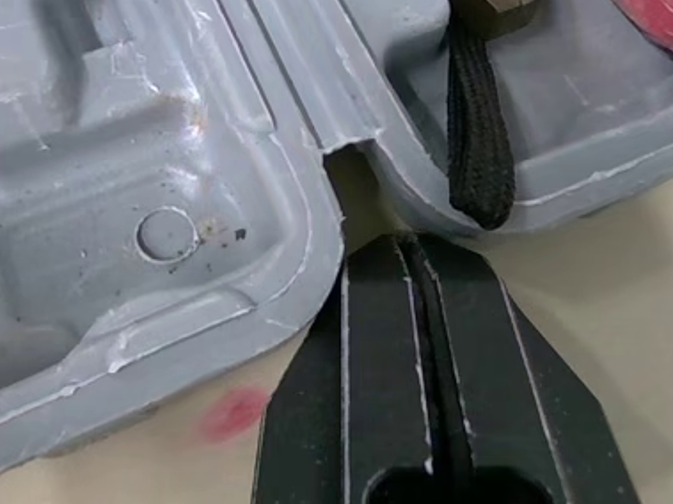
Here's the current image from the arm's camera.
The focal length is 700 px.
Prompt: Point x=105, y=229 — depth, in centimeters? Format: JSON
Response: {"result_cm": 9.3}

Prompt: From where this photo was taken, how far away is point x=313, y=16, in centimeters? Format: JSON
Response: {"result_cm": 9.0}

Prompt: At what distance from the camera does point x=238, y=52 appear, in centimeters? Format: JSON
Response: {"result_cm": 8.7}

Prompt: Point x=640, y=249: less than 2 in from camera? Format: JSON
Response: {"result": false}

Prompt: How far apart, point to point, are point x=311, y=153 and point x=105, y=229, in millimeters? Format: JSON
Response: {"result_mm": 31}

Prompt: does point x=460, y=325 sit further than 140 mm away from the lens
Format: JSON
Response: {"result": false}

